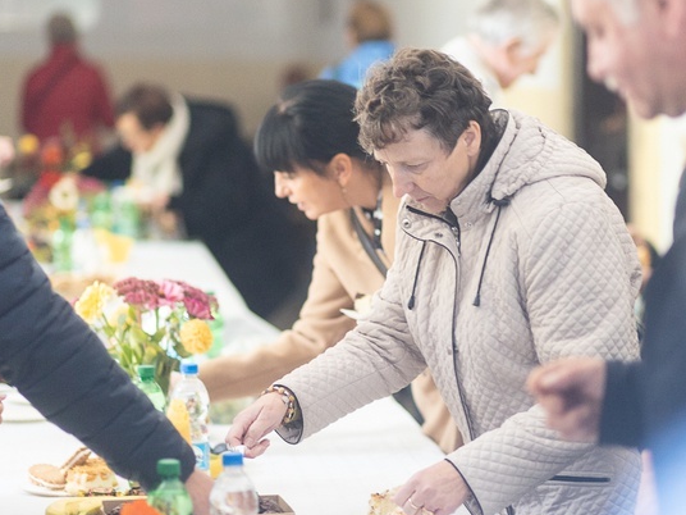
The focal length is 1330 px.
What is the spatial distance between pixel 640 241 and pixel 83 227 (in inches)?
101

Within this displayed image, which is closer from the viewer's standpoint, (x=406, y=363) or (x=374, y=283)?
(x=406, y=363)

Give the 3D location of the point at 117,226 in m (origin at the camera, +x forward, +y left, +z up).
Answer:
(6.55, 1.11, 0.15)

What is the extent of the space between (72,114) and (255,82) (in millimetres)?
2461

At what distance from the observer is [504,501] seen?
2.05 m

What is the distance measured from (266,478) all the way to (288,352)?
0.61 m

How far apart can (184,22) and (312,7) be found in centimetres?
112

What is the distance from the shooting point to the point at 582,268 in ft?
6.86

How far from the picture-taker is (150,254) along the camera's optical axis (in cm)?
609

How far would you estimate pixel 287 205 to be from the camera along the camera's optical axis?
359 inches

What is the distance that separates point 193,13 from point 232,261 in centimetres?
483

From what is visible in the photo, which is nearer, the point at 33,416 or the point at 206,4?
the point at 33,416

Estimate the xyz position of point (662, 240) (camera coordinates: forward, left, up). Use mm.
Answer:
(6404, -1524, 82)

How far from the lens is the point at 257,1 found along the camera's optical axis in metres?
11.6

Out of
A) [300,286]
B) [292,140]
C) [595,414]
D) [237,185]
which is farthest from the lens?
[300,286]

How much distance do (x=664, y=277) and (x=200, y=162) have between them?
5.84 metres

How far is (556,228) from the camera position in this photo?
212cm

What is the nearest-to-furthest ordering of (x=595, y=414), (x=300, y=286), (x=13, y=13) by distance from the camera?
(x=595, y=414) → (x=300, y=286) → (x=13, y=13)

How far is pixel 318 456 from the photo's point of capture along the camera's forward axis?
2.67 m

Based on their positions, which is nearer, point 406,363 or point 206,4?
point 406,363

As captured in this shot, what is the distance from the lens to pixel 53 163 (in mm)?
6190

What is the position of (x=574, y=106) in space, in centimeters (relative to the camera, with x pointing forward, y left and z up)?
(683, -118, 77)

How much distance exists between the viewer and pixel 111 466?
1.84 m
